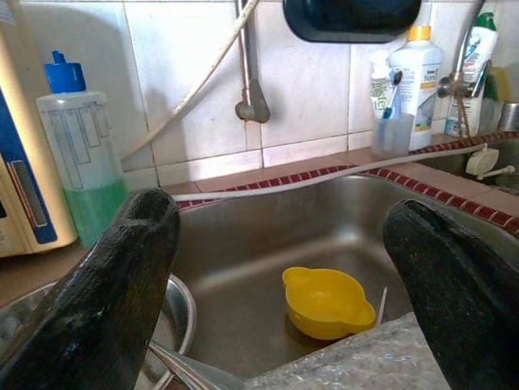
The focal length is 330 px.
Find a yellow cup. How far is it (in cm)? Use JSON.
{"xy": [324, 301], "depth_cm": 44.9}
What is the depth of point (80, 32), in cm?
43.3
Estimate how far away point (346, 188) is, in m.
0.574
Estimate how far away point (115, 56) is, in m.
0.458
